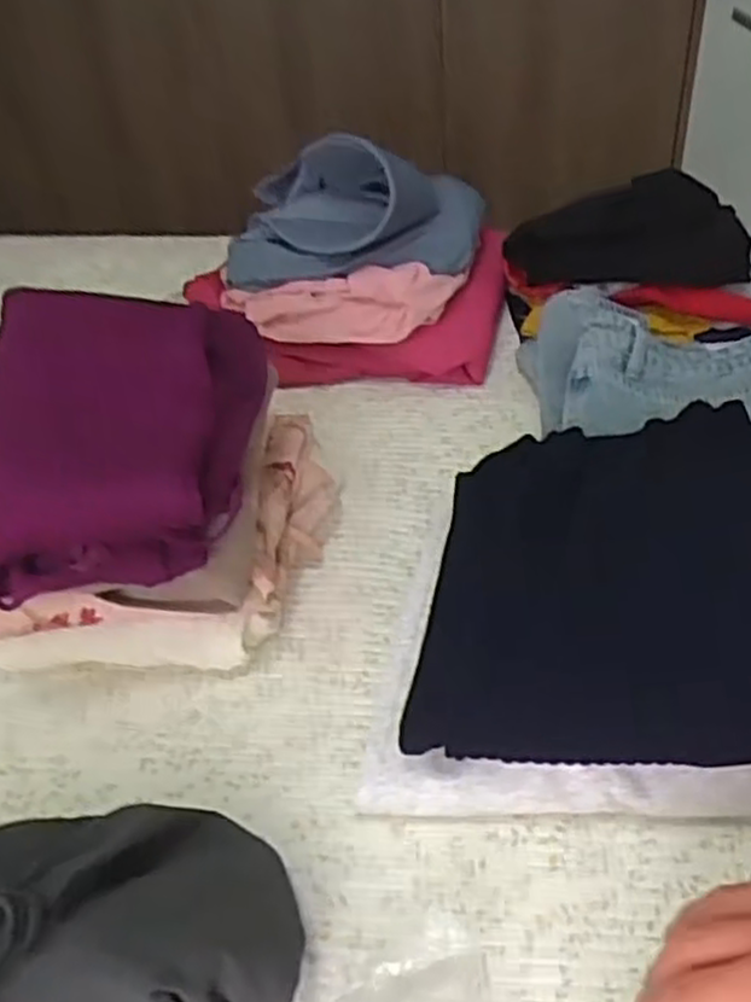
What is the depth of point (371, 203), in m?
0.85
